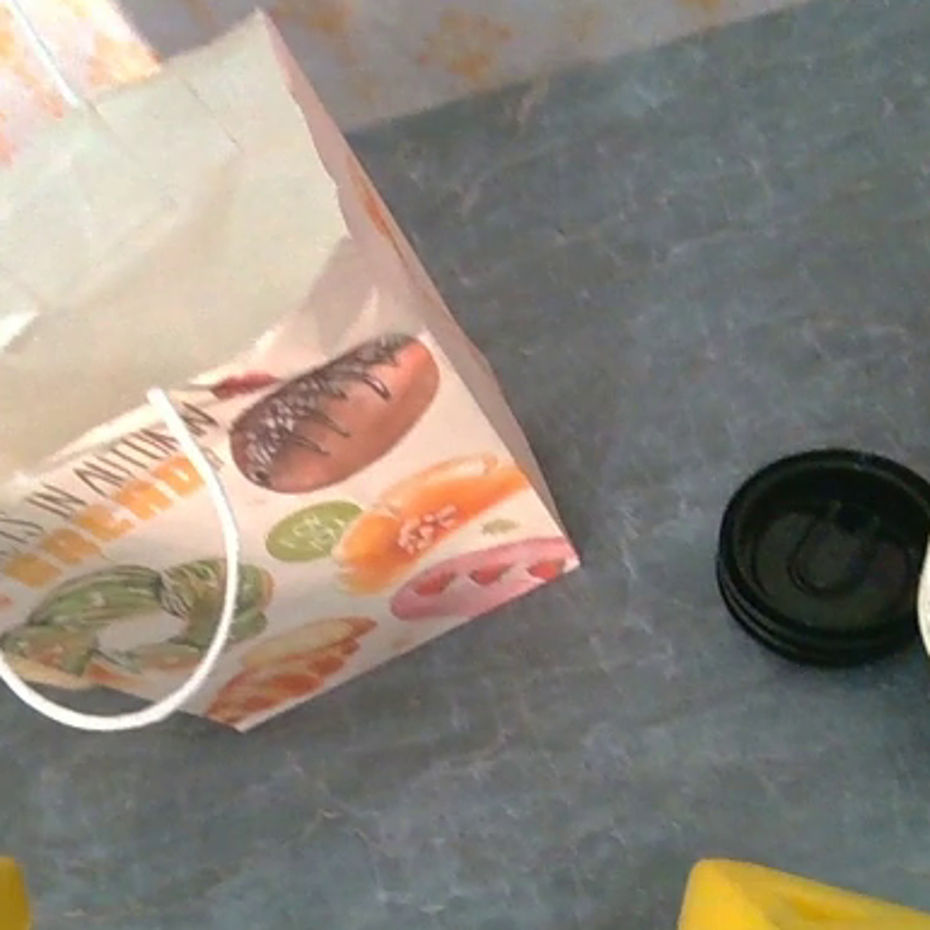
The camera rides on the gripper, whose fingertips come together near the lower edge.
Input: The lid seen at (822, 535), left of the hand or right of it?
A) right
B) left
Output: A) right
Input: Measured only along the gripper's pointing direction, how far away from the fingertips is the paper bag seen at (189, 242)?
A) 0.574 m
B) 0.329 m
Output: B) 0.329 m
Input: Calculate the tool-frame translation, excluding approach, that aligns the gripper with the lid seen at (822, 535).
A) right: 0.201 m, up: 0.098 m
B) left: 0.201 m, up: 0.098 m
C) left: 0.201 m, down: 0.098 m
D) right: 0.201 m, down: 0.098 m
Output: D) right: 0.201 m, down: 0.098 m
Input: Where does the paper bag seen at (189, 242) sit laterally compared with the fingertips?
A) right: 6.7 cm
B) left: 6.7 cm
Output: B) left: 6.7 cm
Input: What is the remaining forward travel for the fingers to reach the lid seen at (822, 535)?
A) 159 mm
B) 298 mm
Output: B) 298 mm
